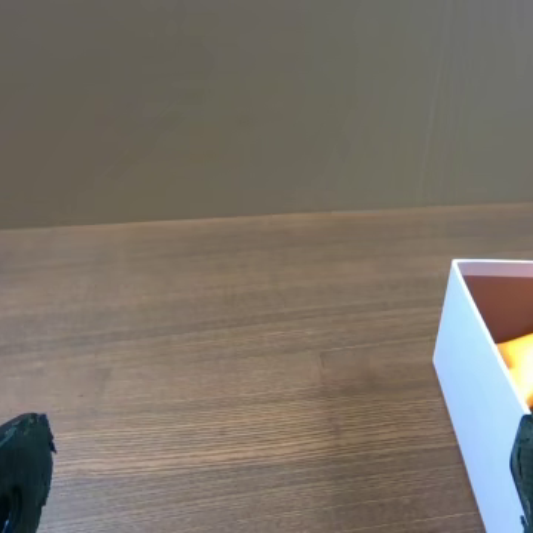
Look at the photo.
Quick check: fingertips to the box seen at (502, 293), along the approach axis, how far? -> 22.7 centimeters
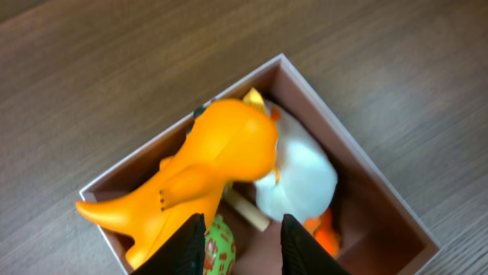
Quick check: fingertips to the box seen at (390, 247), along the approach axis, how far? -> 8.1 centimeters
